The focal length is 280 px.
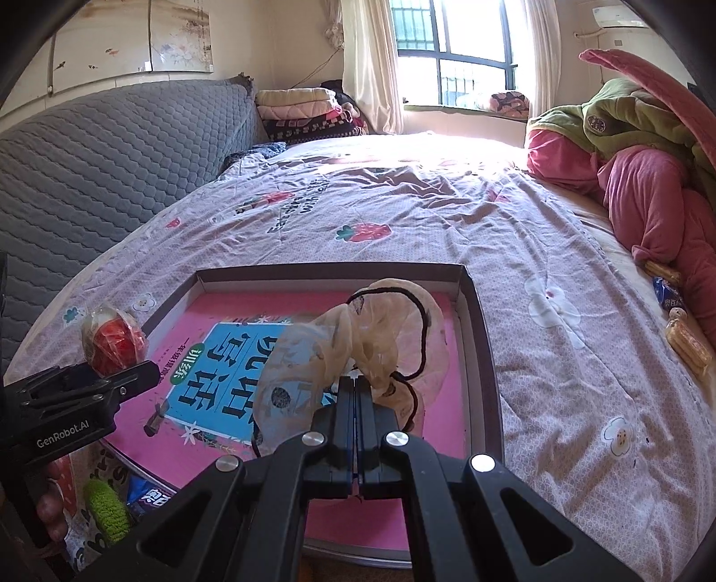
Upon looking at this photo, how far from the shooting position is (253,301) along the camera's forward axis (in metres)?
0.28

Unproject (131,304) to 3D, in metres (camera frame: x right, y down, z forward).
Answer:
(-0.308, -0.013, 0.285)

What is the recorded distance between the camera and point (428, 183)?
1.651 feet

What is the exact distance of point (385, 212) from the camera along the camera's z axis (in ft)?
1.37

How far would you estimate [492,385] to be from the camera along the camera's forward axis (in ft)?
0.45

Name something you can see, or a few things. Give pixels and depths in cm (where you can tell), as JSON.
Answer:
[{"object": "black cord", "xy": [425, 324]}, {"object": "bed", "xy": [448, 202], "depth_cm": 43.3}]

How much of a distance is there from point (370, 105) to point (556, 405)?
256.0cm

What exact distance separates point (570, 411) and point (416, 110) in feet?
9.20

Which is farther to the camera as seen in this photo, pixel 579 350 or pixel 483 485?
pixel 579 350

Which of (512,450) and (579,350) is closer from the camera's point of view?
(512,450)

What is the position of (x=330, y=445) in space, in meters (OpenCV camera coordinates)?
(-0.007, 0.040, 0.076)

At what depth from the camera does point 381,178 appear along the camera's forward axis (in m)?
0.55

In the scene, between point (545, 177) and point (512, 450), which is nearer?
point (512, 450)

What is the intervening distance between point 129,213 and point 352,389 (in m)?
0.94

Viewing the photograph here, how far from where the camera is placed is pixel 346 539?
104 mm

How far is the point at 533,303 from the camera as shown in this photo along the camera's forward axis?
8.88 inches

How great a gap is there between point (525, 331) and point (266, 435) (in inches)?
8.27

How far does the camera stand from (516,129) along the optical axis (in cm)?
193.6
